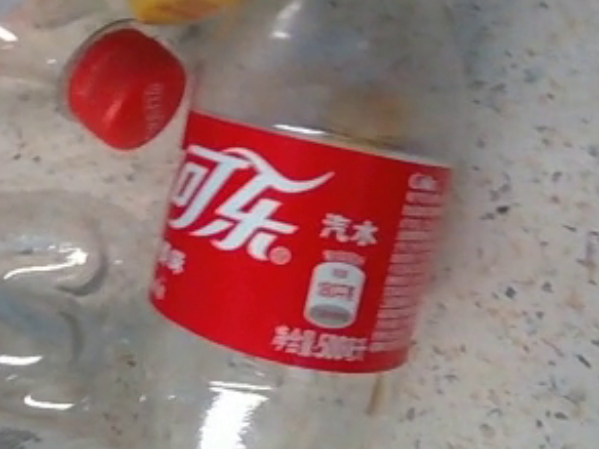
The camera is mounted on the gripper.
Depth check: which is nearer the camera, the surface at <74, 27> or the Coca-Cola bottle at <302, 263>?
1. the Coca-Cola bottle at <302, 263>
2. the surface at <74, 27>

1

What's the distance to the surface at <275, 304> from the camera position?
1. 12.9 inches
2. 52.4 inches
3. 6.4 inches
4. 26.0 inches

3

Need the closer of the surface at <195, 433> and the surface at <181, 111> to the camera.
1. the surface at <195, 433>
2. the surface at <181, 111>

1

Is the surface at <341, 349> less than 12 inches out from the lens?
1. Yes
2. No

1

In three-dimensional space, how far apart are the surface at <286, 257> and the surface at <341, 349>?
1. 0.4 inches
2. 4.0 inches
3. 1.9 inches
4. 0.9 inches

4

Depth of the surface at <286, 257> from the viewer?
1. 1.9 inches
2. 6.4 inches
3. 11.6 inches
4. 3.5 inches

2

